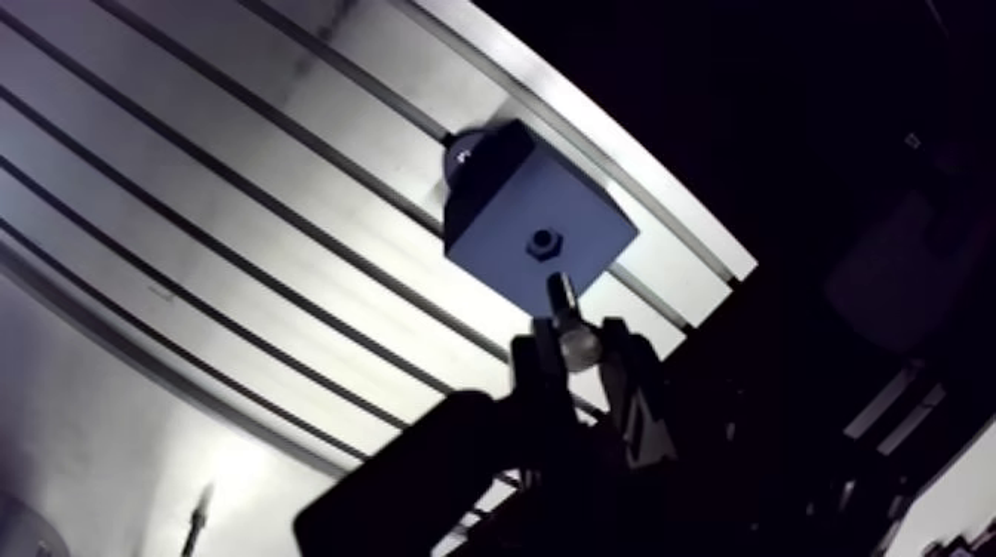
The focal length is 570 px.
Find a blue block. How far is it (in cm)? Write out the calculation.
Pixel: (523, 202)
Endpoints: (479, 279), (574, 166)
Span in the image = √((574 - 479)² + (279 - 166)²) = 148 px
Physical span ≈ 7.7 cm
Distance from the camera = focal length × physical span / span in the image = 570 × 7.7 / 148 = 29.7 cm
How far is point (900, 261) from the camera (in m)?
0.862
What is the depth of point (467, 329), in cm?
40.5
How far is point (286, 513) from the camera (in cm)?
47.2
